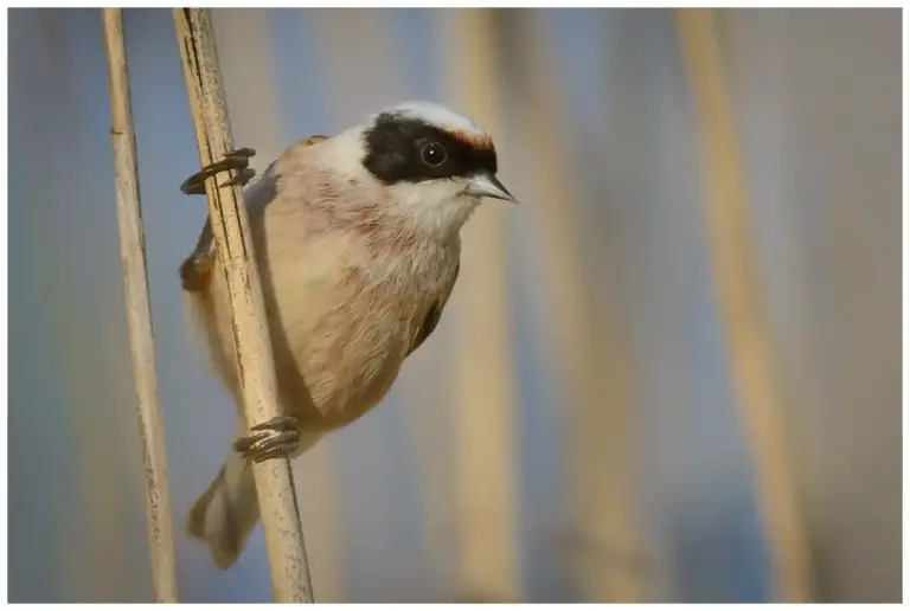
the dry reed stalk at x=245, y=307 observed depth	26.0 cm
